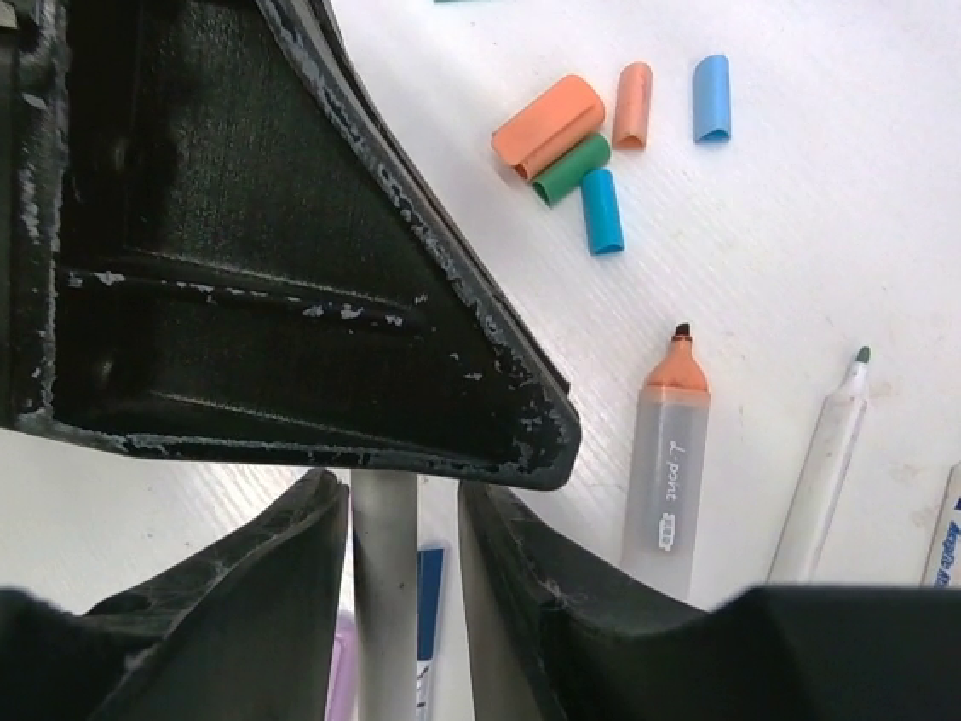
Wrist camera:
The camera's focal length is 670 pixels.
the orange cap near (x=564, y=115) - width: 2.2cm
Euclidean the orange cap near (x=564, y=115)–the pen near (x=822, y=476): 16.0cm
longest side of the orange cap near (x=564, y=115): 4.1cm
